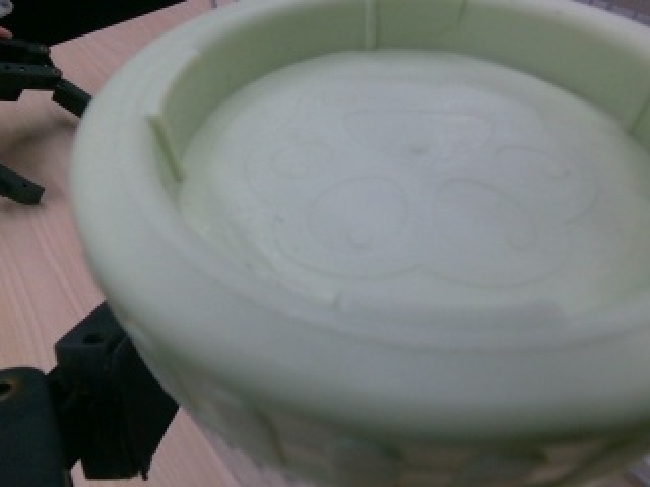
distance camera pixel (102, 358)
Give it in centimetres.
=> About 7.4 cm
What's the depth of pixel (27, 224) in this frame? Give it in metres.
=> About 0.331 m
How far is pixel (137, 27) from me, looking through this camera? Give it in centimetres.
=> About 52.2 cm
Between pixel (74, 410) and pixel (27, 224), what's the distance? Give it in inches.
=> About 12.3 in
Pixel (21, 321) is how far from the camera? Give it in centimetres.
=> About 27.7 cm
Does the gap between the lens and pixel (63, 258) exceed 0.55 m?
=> No
